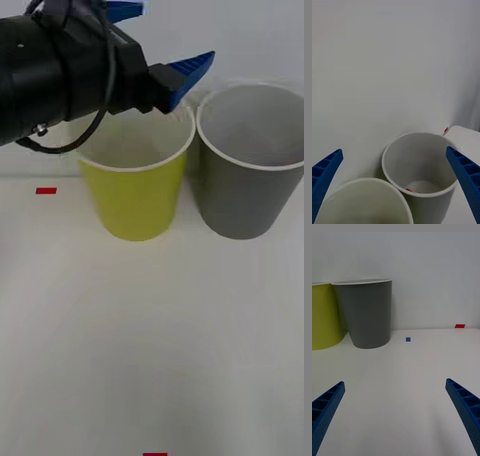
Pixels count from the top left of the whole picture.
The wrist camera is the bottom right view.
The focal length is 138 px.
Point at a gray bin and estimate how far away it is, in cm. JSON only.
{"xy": [369, 316], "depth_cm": 46.2}
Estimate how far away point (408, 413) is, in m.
0.278
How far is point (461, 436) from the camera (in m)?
0.228
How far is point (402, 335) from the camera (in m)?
0.617
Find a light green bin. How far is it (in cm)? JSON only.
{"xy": [323, 316], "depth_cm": 51.4}
